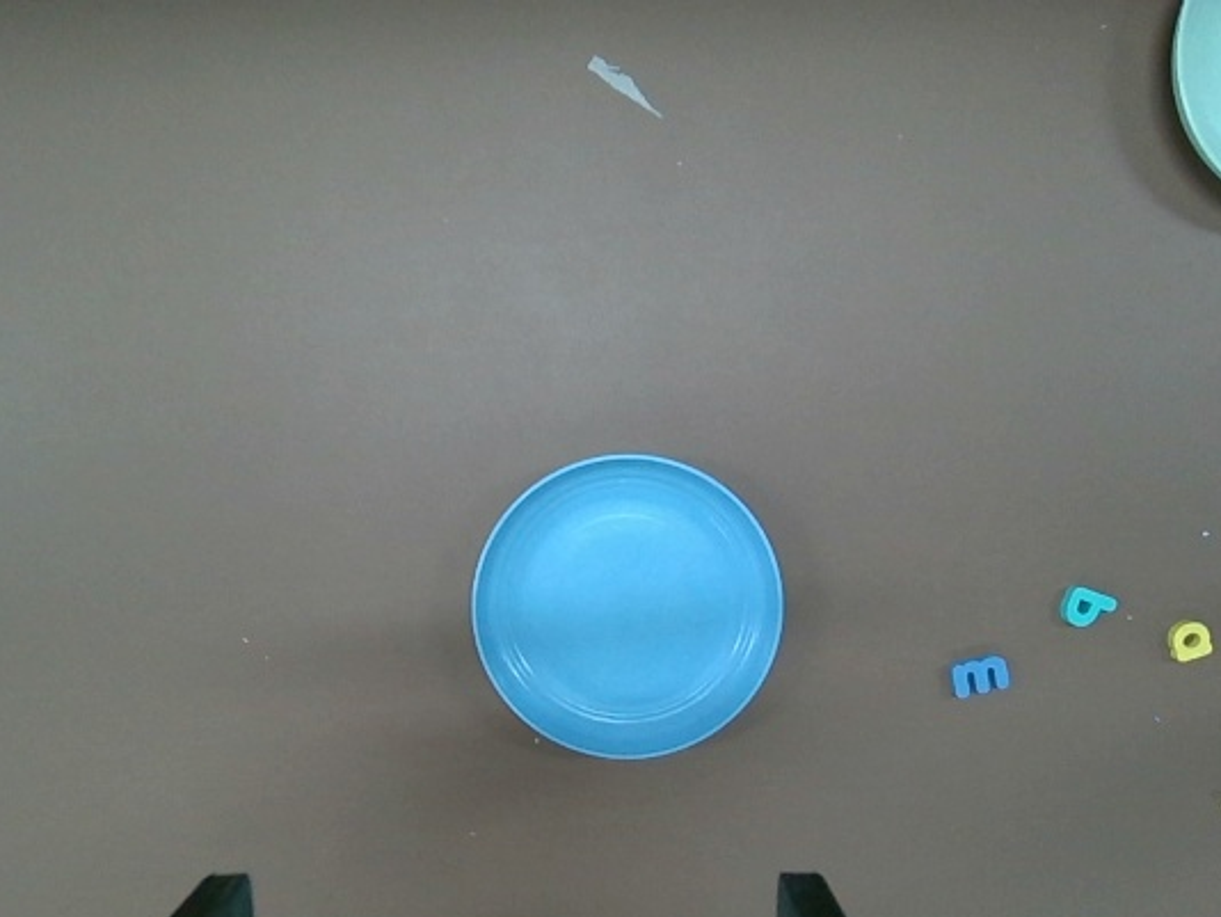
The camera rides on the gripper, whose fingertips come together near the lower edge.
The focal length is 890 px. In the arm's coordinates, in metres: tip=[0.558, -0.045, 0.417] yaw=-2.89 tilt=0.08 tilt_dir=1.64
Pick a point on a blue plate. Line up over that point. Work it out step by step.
Blue plate: at (625, 604)
Where the gripper would land: (567, 545)
Offset right in the picture ≈ 0.037 m
Offset up in the picture ≈ -0.040 m
Picture right, in the arm's axes = (cos(yaw), sin(yaw)) = (cos(-2.89), sin(-2.89)) = (-0.969, -0.249)
Picture up, in the arm's axes = (-sin(yaw), cos(yaw)) = (0.249, -0.969)
Move = offset right × picture right + offset up × picture up = 0.037 × (-0.969, -0.249) + (-0.040) × (0.249, -0.969) = (-0.046, 0.030) m
Target = tip + move = (0.558, -0.045) + (-0.046, 0.030) = (0.512, -0.015) m
Length of the move = √((-0.046)² + 0.030²) = 0.055 m
Lined up to begin with (within 0.02 m)? 0.055 ≥ 0.02, so no
